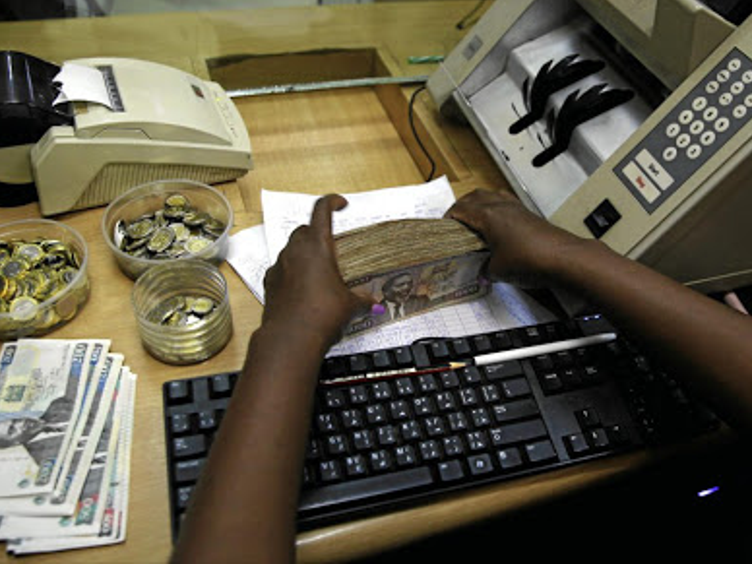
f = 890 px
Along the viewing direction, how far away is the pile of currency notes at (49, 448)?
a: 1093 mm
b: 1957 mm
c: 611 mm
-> c
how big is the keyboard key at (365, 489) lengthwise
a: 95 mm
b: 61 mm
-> a
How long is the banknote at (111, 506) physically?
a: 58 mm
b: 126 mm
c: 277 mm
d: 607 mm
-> b
